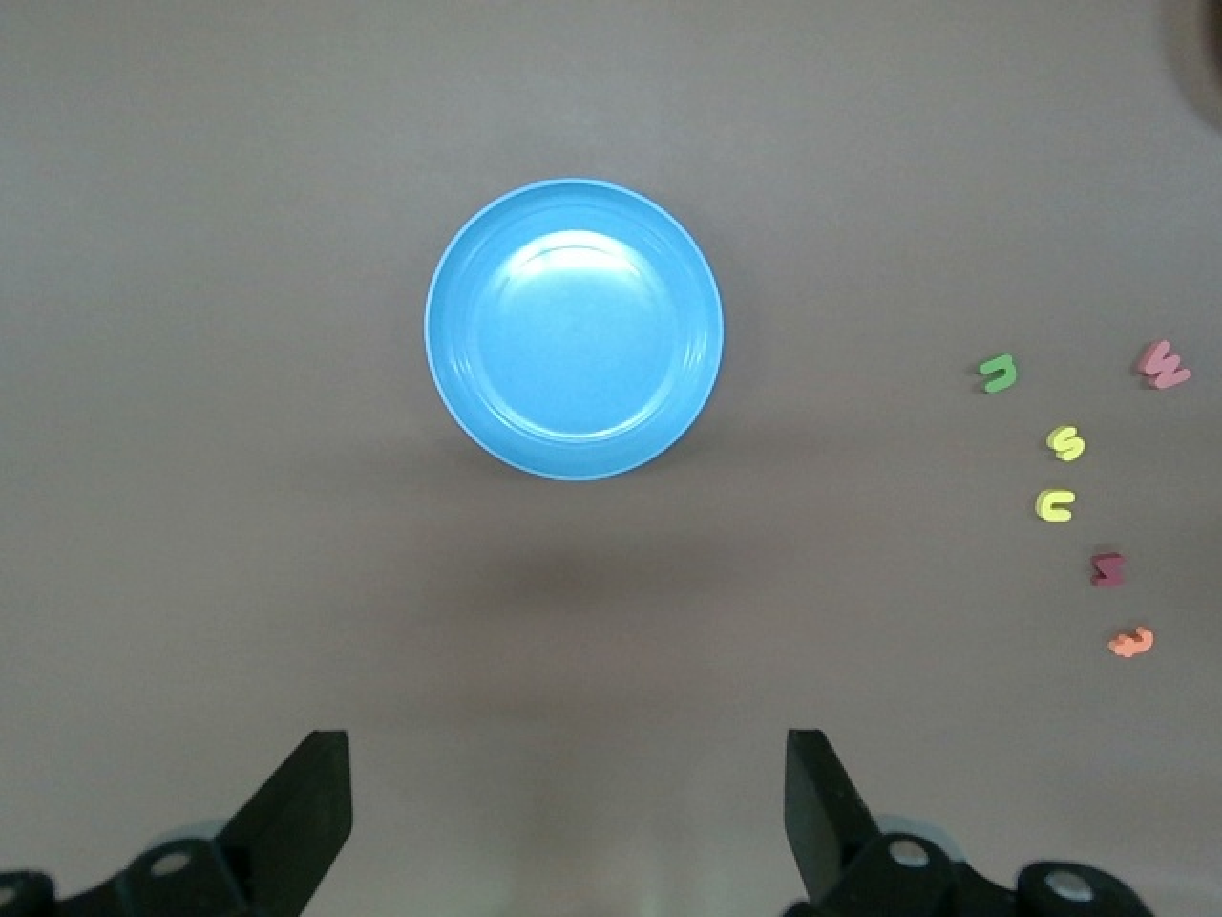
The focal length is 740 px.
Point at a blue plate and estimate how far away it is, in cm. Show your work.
Location: (575, 304)
Endpoints: (574, 180), (574, 478)
Size in pixels = 478 - 180 = 298 px
Real size ≈ 19.5 cm
Distance = focal length × real size / size in pixels = 740 × 19.5 / 298 = 48.4 cm
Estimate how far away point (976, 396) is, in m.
0.534
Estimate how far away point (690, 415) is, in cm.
50.4
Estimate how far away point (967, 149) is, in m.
0.493
